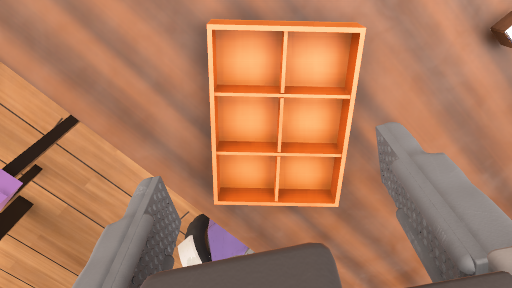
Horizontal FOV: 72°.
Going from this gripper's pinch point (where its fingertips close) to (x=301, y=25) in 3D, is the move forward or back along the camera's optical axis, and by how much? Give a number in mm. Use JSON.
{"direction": "forward", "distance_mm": 132}

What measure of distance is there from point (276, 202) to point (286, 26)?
0.176m

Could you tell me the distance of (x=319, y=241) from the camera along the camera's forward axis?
1.405 ft

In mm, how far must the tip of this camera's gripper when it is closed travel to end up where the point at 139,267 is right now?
66

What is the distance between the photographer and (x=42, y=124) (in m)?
1.180

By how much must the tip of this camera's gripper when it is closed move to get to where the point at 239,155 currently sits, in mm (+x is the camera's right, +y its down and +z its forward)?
(-24, -3, 212)

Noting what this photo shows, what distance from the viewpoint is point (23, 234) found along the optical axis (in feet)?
4.582

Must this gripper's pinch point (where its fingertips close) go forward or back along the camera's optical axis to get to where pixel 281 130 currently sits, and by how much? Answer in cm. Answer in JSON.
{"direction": "forward", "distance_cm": 17.2}

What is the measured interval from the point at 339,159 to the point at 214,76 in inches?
5.78

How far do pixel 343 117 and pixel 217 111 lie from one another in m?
0.122

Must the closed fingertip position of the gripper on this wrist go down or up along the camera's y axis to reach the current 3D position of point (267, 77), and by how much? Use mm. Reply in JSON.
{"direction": "up", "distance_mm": 78}

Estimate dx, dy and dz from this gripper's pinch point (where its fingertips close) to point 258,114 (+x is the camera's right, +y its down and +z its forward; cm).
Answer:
(-0.4, -4.4, 19.0)

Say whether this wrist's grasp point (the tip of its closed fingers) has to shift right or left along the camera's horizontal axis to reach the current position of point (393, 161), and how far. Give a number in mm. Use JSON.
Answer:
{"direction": "right", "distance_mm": 41}

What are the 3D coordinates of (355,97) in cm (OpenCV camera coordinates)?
(9.8, -4.6, 34.5)

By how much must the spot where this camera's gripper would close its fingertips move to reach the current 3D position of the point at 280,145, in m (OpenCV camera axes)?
(0.017, -0.013, 0.179)

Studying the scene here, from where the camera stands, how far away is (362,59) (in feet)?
1.075

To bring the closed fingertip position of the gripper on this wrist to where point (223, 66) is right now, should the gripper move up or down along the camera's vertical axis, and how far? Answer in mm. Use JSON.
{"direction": "up", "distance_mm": 87}

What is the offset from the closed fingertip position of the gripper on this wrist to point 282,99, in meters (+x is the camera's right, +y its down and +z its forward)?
(0.017, -0.055, 0.158)

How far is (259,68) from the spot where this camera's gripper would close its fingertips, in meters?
0.190

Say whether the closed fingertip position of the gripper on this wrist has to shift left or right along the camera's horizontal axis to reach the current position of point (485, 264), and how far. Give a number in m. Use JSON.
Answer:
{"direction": "right", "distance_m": 0.045}
